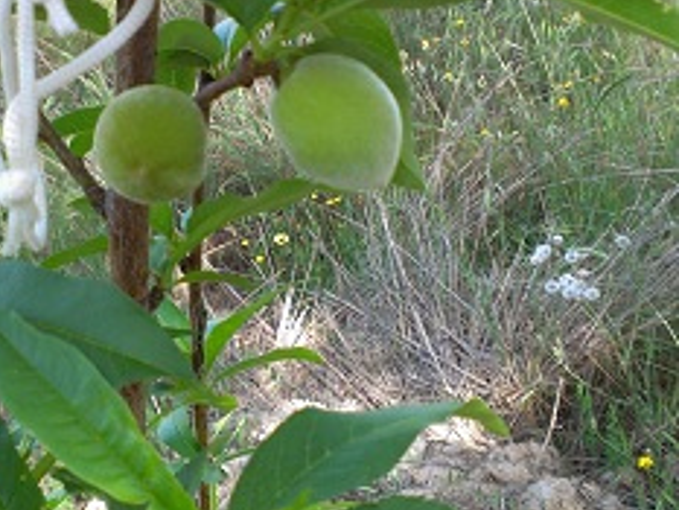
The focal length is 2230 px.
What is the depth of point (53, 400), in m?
0.485
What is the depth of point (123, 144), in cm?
52.1
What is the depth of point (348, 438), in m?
0.521
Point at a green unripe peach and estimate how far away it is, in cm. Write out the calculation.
Position in the image: (339, 123)
Endpoints: (298, 62), (383, 185)
Apparent size = √((383 - 298)² + (185 - 62)²) = 150 px
Real size ≈ 3.4 cm
Depth = focal length × real size / apparent size = 2230 × 3.4 / 150 = 50.5 cm
